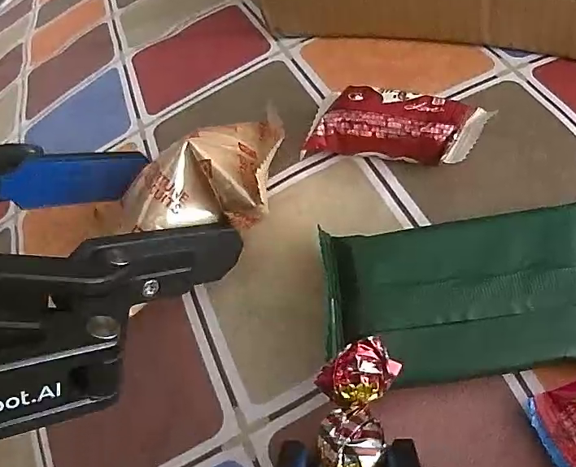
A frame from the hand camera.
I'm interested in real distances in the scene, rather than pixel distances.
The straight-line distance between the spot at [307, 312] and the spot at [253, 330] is 0.02m.
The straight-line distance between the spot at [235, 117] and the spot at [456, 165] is 0.09m.
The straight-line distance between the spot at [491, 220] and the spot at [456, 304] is 0.03m.
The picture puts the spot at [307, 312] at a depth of 0.15m.
